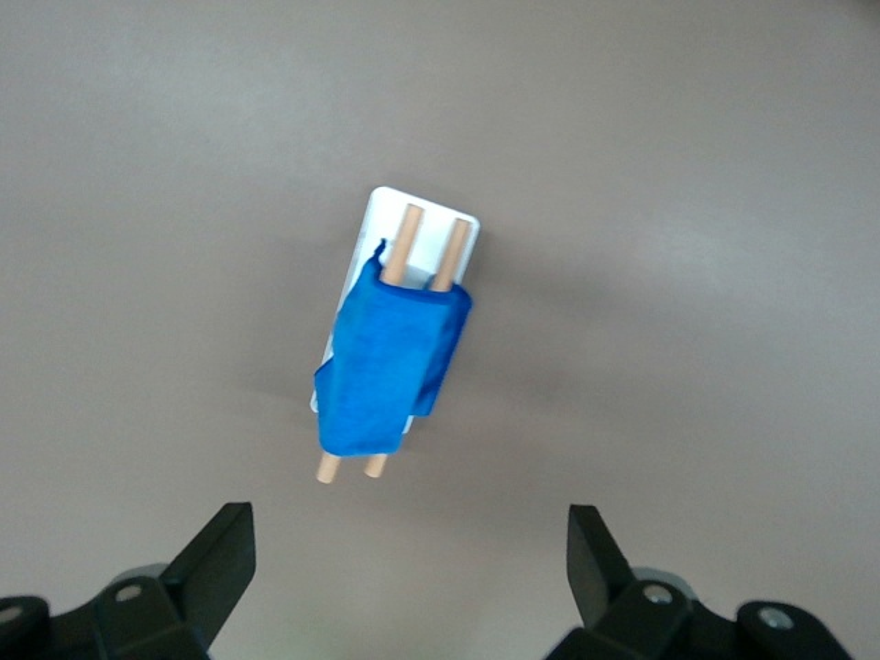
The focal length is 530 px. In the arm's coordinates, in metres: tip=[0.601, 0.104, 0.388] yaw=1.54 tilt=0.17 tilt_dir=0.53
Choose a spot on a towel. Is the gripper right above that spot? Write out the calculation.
Towel: at (395, 336)
Going straight down, the gripper lands at: (400, 338)
Gap right in the picture ≈ -0.004 m
Gap up in the picture ≈ 0.002 m
Picture right, in the arm's axes = (cos(yaw), sin(yaw)) = (cos(1.54), sin(1.54)) = (0.031, 1.000)
Picture up, in the arm's axes = (-sin(yaw), cos(yaw)) = (-1.000, 0.031)
Move = gap right · picture right + gap up · picture up = -0.004 · (0.031, 1.000) + 0.002 · (-1.000, 0.031) = (-0.002, -0.004) m
Target = tip + move = (0.601, 0.104) + (-0.002, -0.004) = (0.599, 0.100) m
Distance to move = √((-0.002)² + (-0.004)²) = 0.004 m
Lined up (within 0.02 m)? 0.004 < 0.02, so yes
